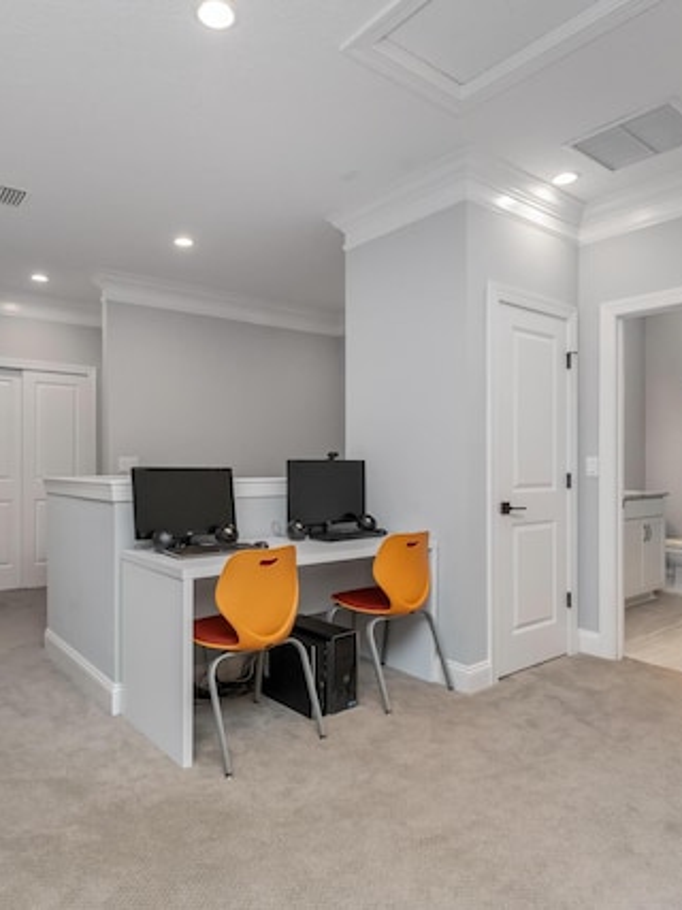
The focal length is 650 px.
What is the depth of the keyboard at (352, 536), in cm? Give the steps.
Endpoints: (309, 538), (385, 532)
Real size: about 40.6 cm
Size in pixels = sqrt((385 - 309)^2 + (538 - 532)^2) = 76 px
Distance from the camera = focal length * real size / size in pixels = 650 * 40.6 / 76 = 347.2 cm
